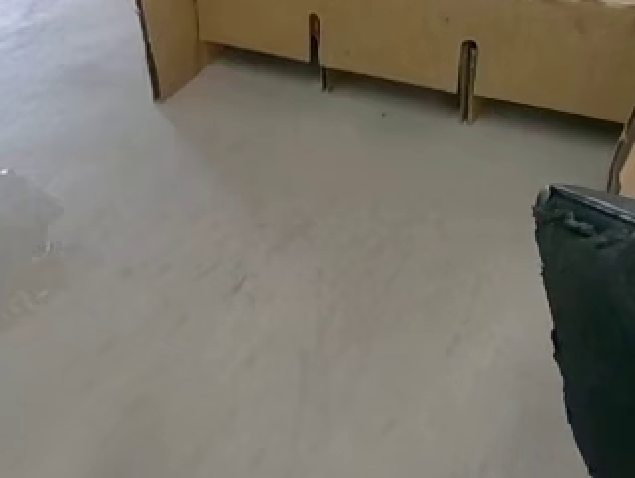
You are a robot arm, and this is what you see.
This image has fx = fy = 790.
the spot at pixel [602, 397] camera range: 4 inches
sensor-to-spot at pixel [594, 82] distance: 8 inches
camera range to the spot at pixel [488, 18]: 8 inches
